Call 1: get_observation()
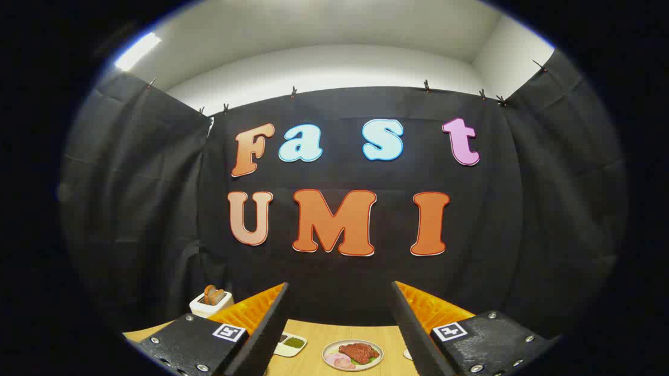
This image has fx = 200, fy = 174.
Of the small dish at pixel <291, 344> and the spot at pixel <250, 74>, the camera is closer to the small dish at pixel <291, 344>.
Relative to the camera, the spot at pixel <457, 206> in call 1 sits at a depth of 71.7 centimetres.
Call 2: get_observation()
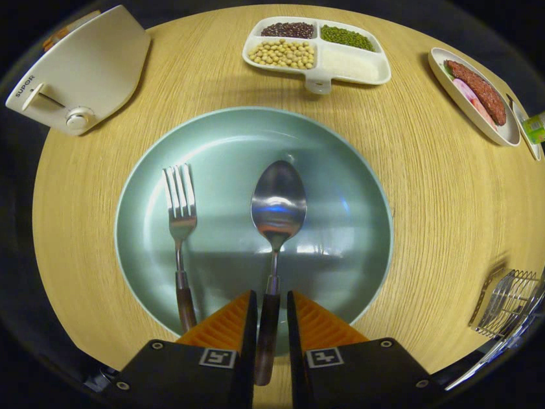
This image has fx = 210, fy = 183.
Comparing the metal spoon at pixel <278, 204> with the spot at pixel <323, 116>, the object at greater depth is the spot at pixel <323, 116>.
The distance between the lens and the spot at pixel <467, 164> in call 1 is 73.7 centimetres.
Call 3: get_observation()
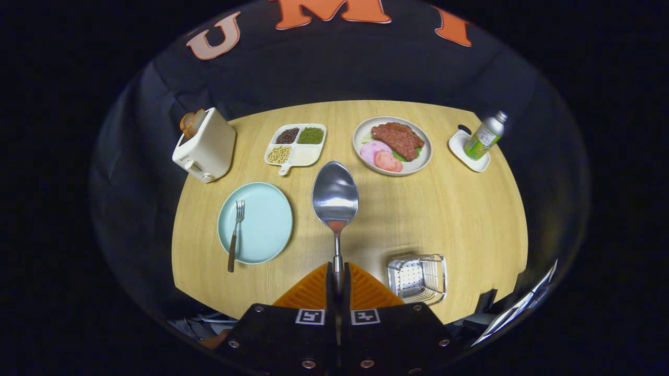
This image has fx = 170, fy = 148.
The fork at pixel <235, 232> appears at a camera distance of 32.2 centimetres.
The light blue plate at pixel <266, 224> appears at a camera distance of 34.6 centimetres.
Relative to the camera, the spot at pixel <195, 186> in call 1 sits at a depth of 97.6 centimetres.
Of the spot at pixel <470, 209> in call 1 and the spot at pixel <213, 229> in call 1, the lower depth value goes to the spot at pixel <470, 209> in call 1.
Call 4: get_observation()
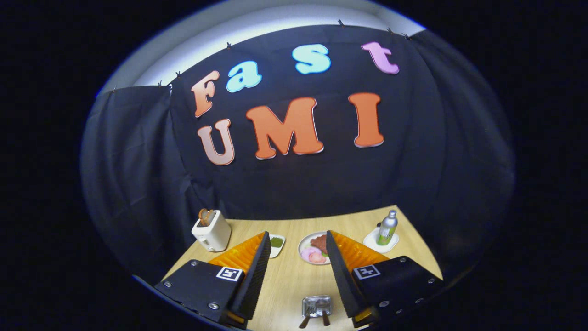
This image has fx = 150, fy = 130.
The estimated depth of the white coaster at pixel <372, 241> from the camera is 50.8 centimetres.
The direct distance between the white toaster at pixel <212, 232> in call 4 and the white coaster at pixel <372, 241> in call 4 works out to 68.8 centimetres.
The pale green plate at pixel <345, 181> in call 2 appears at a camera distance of 14.7 centimetres.
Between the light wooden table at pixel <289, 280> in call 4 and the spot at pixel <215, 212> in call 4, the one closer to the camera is the light wooden table at pixel <289, 280> in call 4.
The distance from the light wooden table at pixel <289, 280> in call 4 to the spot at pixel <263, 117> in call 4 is 83.1 centimetres.
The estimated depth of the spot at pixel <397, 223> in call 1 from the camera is 75.9 centimetres.
